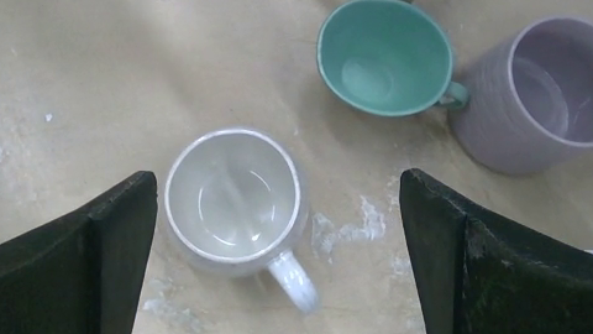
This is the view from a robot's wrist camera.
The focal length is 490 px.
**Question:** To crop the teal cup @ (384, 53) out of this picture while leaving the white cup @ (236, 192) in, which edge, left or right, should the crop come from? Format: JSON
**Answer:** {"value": "right"}

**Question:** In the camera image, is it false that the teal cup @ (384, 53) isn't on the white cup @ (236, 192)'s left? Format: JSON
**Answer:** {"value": "no"}

